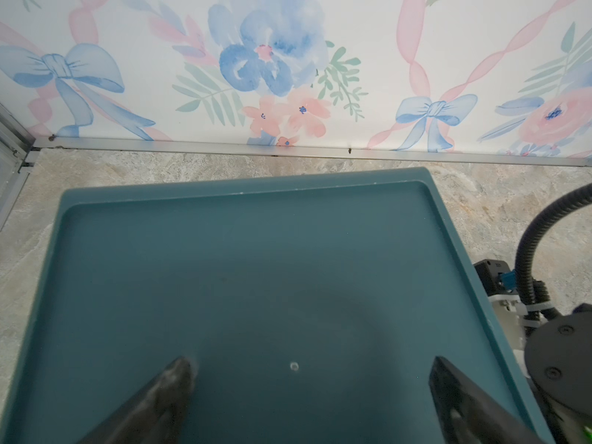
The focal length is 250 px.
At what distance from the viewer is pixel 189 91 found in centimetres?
37.7

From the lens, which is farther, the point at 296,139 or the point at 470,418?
the point at 296,139

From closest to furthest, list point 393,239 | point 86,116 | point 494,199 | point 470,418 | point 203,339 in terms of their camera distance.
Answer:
point 470,418
point 203,339
point 393,239
point 86,116
point 494,199

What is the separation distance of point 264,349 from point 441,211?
0.395ft

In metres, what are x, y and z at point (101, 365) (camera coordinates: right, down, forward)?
(-0.074, 0.051, 0.099)

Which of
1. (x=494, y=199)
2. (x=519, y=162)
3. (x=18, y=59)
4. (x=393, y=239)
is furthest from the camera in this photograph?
(x=519, y=162)

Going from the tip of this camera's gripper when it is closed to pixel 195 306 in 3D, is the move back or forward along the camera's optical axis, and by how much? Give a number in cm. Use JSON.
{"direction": "forward", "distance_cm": 1.7}

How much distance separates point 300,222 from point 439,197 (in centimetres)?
8.7

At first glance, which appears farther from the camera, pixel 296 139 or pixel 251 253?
pixel 296 139

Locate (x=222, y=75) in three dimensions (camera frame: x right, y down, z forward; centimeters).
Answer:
(-10.1, -19.3, 36.1)

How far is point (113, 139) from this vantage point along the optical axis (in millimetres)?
428

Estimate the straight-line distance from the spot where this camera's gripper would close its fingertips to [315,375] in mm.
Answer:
12

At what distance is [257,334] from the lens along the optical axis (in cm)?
10.8

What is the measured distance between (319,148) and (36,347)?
1.374ft

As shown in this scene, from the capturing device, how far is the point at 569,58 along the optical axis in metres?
0.36

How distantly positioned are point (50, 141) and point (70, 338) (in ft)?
1.52

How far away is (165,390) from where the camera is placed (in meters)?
0.08

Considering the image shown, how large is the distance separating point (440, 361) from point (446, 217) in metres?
0.08

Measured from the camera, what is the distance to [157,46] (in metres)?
0.33

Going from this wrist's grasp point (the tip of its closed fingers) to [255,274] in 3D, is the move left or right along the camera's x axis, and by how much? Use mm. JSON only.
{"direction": "left", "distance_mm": 26}

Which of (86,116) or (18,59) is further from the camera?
(86,116)

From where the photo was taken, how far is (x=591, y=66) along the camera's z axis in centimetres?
36.9

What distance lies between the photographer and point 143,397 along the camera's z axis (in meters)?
0.07

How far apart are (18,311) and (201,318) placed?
33.0 centimetres

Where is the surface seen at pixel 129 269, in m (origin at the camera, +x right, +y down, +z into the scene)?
(-0.074, 0.020, 0.117)

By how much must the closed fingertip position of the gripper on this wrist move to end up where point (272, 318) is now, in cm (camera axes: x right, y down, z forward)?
(-1.7, -1.2, 1.7)

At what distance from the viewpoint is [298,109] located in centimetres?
40.8
